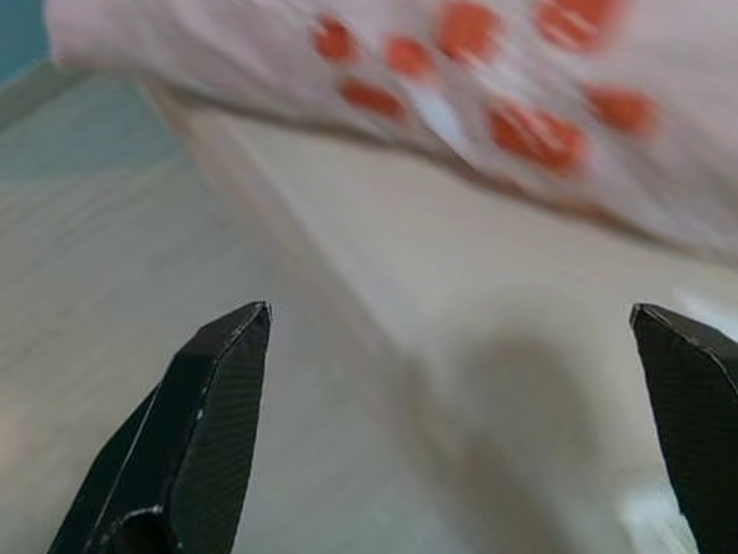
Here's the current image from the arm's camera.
- Say which is nearer to the lens: the surface at 23,314 or the surface at 499,150.
[1] the surface at 23,314 [2] the surface at 499,150
- 2
- How far do you reckon the surface at 735,510 is from the surface at 499,150?
[1] 103.7 cm [2] 57.0 cm [3] 31.3 cm [4] 17.2 cm
- 4
- Estimate how far from the lens the surface at 215,326 is.
[1] 21.7 cm [2] 4.8 cm [3] 10.2 cm
- 3
- What depth would a depth sensor at the camera report for the surface at 735,510?
[1] 7.9 cm [2] 30.7 cm [3] 4.0 cm [4] 15.5 cm
- 1
- Between the surface at 691,507 and the surface at 215,326, how far is it?
[1] 5.4 cm [2] 3.7 cm [3] 7.9 cm
- 3
